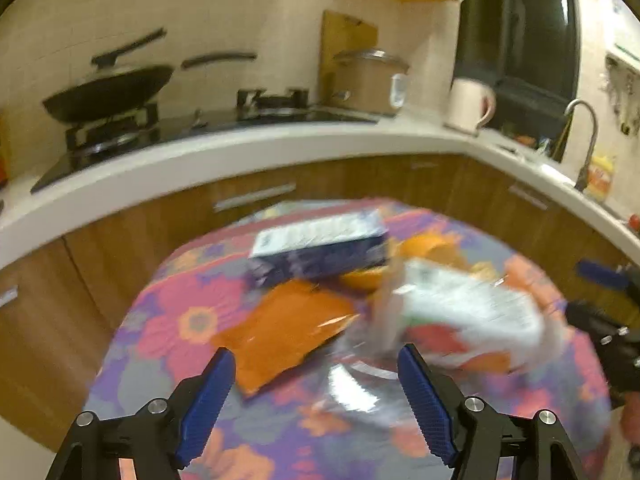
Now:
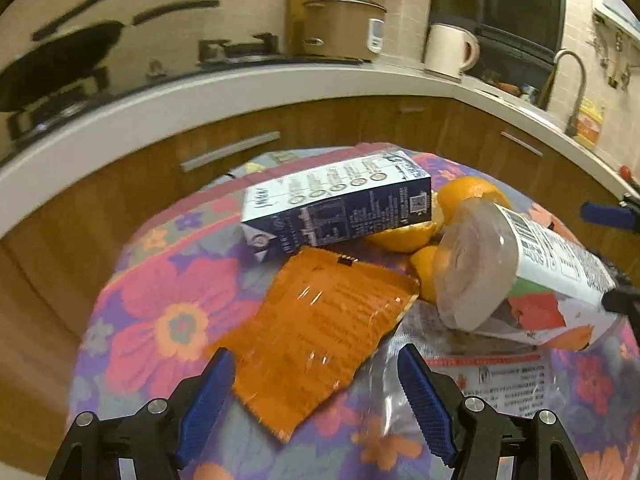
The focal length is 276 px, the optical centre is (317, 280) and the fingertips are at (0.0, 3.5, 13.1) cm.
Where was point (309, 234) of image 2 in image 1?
[296, 270]
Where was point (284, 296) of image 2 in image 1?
[269, 311]
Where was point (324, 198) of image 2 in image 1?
[307, 245]
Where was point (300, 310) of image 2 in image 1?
[276, 319]
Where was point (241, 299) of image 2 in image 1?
[241, 309]
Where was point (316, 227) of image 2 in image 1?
[302, 265]
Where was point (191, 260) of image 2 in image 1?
[212, 278]
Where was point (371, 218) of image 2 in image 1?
[341, 262]
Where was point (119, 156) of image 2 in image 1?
[163, 193]
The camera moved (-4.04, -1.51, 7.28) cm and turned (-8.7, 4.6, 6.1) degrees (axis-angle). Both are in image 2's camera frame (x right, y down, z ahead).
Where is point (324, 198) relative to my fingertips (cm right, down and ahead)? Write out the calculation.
In image 1: (307, 245)
Lens distortion: small
With the camera's turn undone = (307, 245) rotated by (8.7, -4.6, -6.1) degrees = (278, 203)
Disparity in x = 278 - 324 = -46 px
Pixels from centre = 278 - 317 = -39 px
Depth = (focal length * move right - pixels from centre * move ahead) / disparity = (276 * (-4.04) - (-39) * 7.28) / (-46) = (-1115.04 - (-283.92)) / (-46) = -831.12 / (-46) = 18.1 cm
Right of the camera: about 0.5 cm
Down from the camera: about -5.6 cm
From the fingertips = (right, down, depth) - fingertips = (0.5, -5.6, 18.1) - (0.0, 3.5, 13.1) = (0.5, -9.1, 5.0) cm
Between the fingers? no
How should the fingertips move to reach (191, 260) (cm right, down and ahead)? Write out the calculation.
In image 1: (212, 278)
Lens distortion: too large to triangulate
Depth by eye: about 20.4 cm
Right of the camera: about -10.1 cm
Down from the camera: about -1.6 cm
From the fingertips = (right, down, depth) - fingertips = (-10.1, -1.6, 20.4) - (0.0, 3.5, 13.1) = (-10.1, -5.1, 7.3) cm
Between the fingers? no
